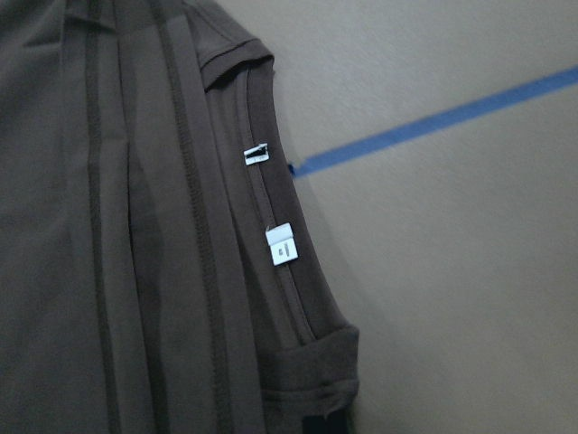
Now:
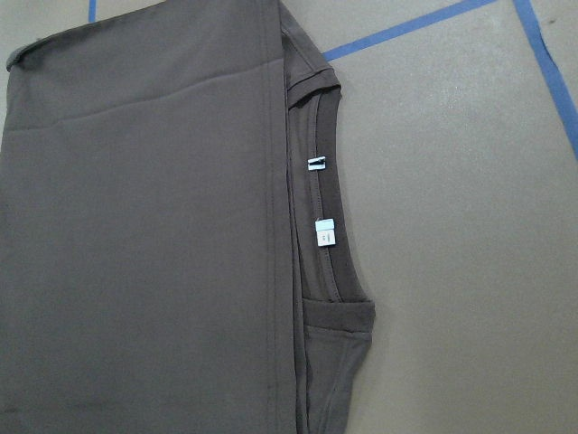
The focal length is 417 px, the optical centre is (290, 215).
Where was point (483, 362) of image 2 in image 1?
out of view
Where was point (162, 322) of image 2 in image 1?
out of view
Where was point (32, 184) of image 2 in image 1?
out of view
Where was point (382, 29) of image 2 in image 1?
out of view
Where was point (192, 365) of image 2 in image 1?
out of view
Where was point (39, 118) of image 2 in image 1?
out of view
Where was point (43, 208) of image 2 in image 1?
out of view
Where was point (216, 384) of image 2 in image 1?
out of view
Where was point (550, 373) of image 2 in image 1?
out of view
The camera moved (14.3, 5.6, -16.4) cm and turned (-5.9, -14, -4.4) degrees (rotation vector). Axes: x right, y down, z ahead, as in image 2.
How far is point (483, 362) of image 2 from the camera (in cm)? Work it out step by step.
Same point in image 1: out of view, so can't triangulate
Estimated depth ≈ 24.1 cm
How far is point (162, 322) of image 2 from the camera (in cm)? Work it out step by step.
Same point in image 1: out of view, so can't triangulate
Estimated depth ≈ 32.1 cm
